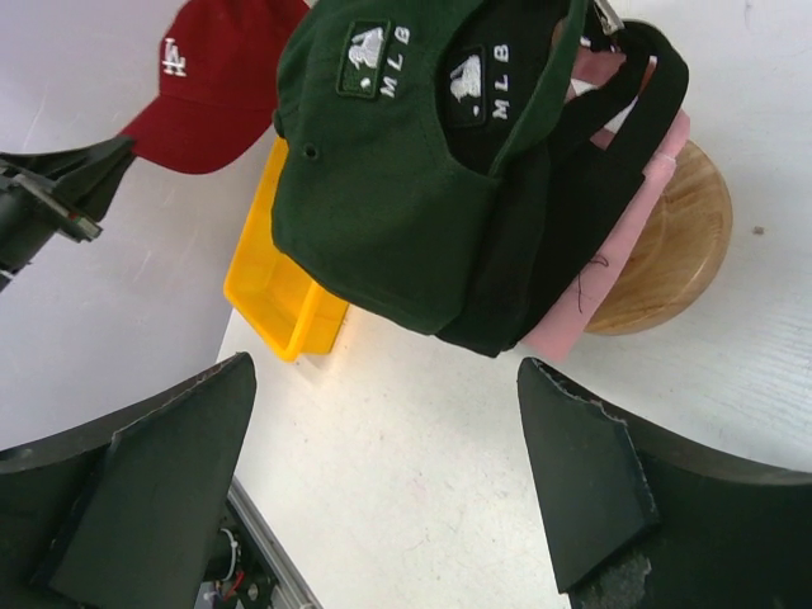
**Question:** To put the round wooden stand at x=678, y=254 where the green hat is, should it go right or left in the photo?
A) right
B) left
**Answer:** B

**Question:** With respect to the camera, is the round wooden stand at x=678, y=254 moved farther or closer when it's brought to the green hat?
A) closer
B) farther
**Answer:** A

